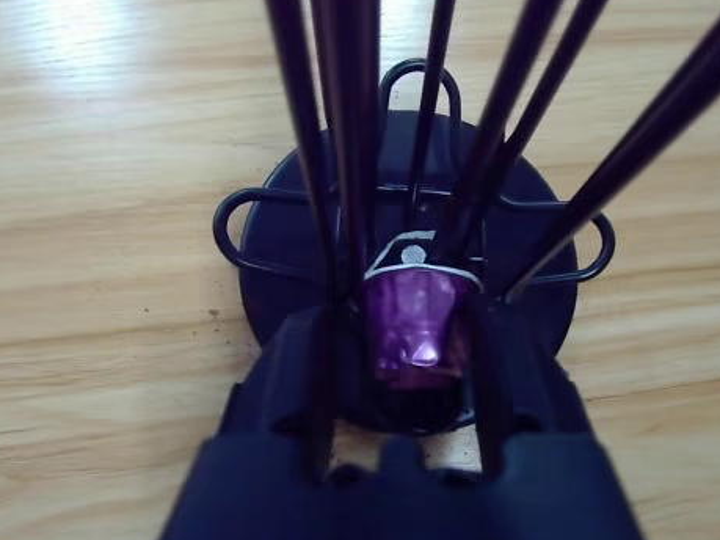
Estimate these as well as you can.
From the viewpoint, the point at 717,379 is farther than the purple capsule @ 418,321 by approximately 3.4cm.
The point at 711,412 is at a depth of 14.3cm.
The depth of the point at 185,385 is 14.9cm.
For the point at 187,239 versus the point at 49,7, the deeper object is the point at 49,7.
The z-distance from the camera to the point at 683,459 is 13.8cm.
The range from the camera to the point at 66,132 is 17.9cm.
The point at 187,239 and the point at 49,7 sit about 11.2cm from each other.
